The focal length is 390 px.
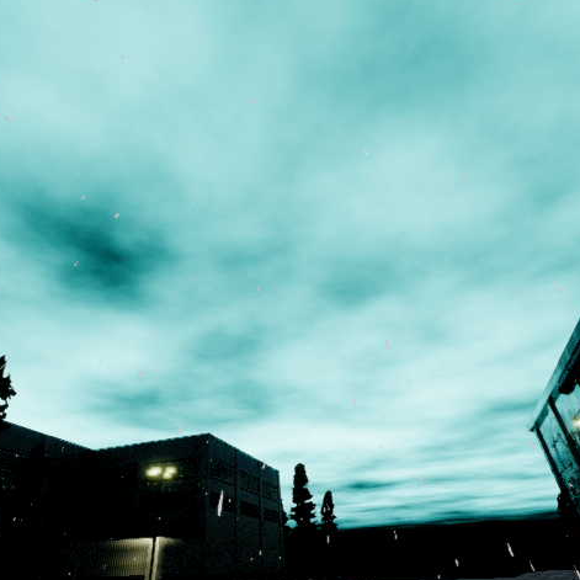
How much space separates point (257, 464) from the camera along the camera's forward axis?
59.1 m

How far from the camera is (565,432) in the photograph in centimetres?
4275

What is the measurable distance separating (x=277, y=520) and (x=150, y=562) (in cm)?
3330

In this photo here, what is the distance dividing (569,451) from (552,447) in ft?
25.3

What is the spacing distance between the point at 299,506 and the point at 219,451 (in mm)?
37989

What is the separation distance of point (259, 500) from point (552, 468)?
1406 inches

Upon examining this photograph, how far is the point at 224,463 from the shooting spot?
4912 cm

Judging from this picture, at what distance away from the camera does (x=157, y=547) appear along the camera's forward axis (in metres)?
34.0

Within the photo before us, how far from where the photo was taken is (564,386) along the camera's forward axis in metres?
35.3

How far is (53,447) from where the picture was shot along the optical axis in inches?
1734

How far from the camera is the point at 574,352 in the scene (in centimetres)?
3338

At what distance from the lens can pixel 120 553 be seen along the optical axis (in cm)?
3477

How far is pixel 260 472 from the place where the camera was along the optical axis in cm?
5887

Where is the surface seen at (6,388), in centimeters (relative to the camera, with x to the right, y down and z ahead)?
(-1882, 633, 2500)

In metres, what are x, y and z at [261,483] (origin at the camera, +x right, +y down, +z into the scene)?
(-4.73, 26.70, 58.43)

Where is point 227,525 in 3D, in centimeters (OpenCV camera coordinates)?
(-764, 2593, 4662)

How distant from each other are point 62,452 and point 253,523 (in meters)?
25.3
